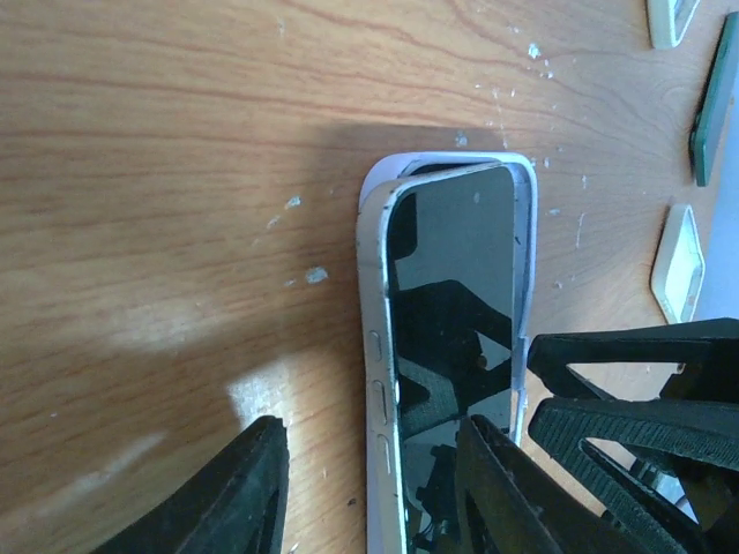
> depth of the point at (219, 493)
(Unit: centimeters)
6.1
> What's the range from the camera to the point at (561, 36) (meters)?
0.178
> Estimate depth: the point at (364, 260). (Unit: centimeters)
10.1
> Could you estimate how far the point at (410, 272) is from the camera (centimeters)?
10.5
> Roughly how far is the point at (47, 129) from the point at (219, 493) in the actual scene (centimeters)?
5.8
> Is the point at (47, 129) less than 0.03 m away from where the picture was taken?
Nope
